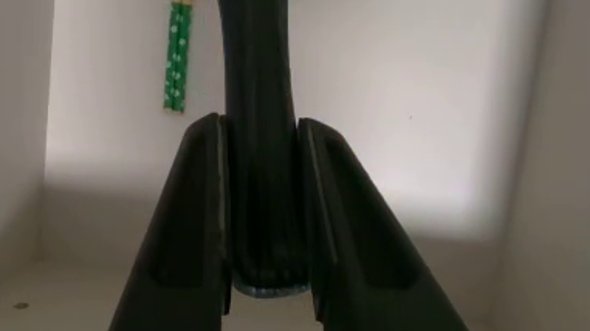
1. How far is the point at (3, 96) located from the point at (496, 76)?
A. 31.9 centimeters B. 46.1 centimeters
A
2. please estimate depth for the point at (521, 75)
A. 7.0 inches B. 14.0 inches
B
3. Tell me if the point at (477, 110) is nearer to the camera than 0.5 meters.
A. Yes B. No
A
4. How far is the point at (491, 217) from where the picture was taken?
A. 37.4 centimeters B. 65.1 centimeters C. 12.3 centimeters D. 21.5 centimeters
A
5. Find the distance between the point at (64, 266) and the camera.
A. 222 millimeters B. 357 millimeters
B
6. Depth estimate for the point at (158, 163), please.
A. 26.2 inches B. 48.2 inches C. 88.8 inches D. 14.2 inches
D
